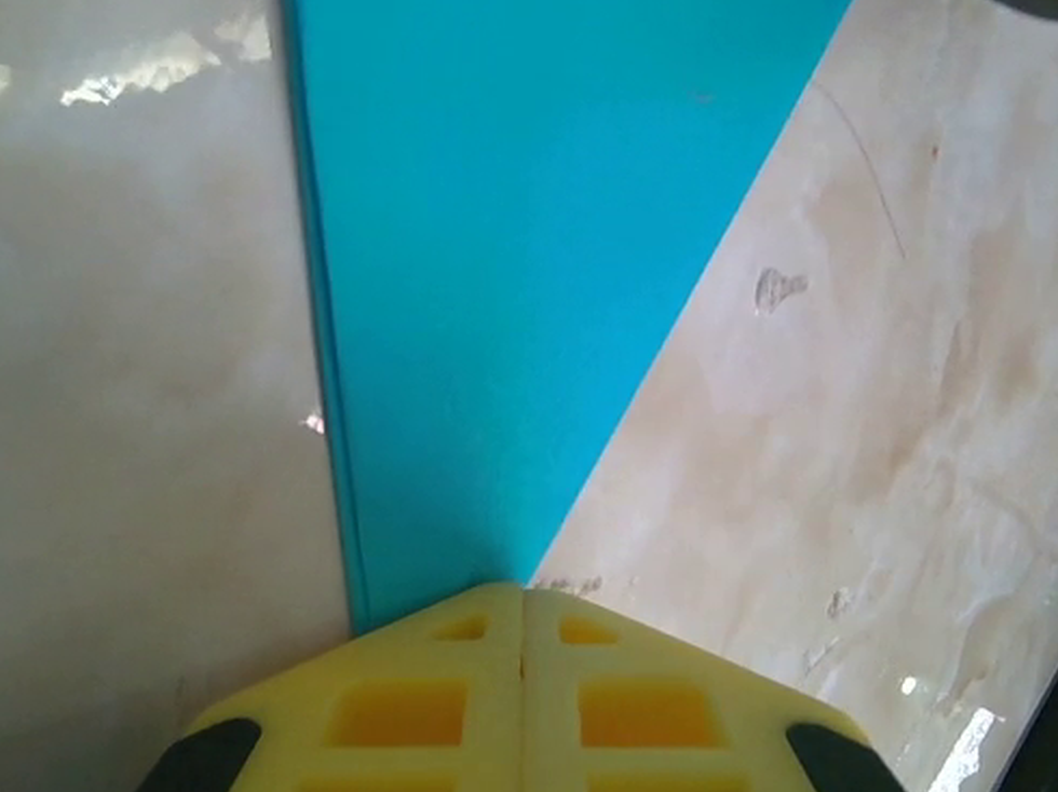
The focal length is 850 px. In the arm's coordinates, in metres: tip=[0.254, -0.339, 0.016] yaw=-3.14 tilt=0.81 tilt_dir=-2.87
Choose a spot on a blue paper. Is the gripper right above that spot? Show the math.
Blue paper: pixel (562, 24)
Where the gripper would land: (503, 619)
Gap right in the image ≈ 0.007 m
Gap up in the image ≈ 0.065 m
Image right, in the arm's axes = (cos(yaw), sin(yaw)) = (cos(-3.14), sin(-3.14)) = (-1.000, -0.002)
Image up, in the arm's axes = (-sin(yaw), cos(yaw)) = (0.002, -1.000)
Move = gap right * image right + gap up * image up = 0.007 * (-1.000, -0.002) + 0.065 * (0.002, -1.000) = (-0.007, -0.065) m
New position = tip + move = (0.254, -0.339) + (-0.007, -0.065) = (0.247, -0.404) m
Distance to move = sqrt((-0.007)^2 + (-0.065)^2) = 0.065 m
Lined up (within 0.02 m)? 0.065 >= 0.02, so no
